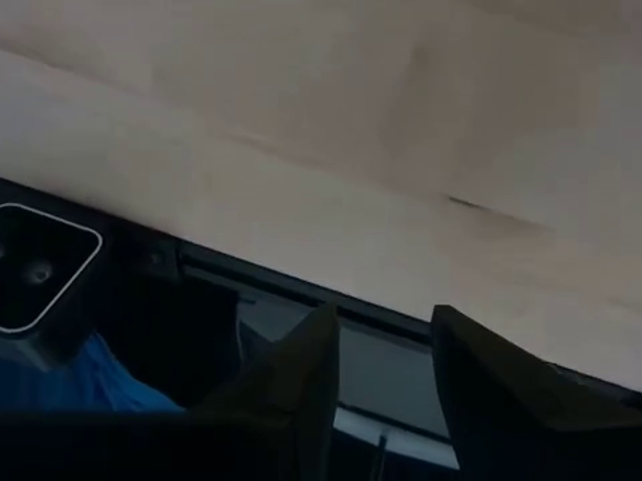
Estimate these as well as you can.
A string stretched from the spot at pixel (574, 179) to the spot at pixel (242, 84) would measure 0.088 m.
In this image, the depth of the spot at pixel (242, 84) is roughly 0.114 m.
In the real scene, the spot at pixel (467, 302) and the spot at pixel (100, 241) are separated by 0.133 m, point to point.
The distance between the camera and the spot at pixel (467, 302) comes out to 0.149 m.
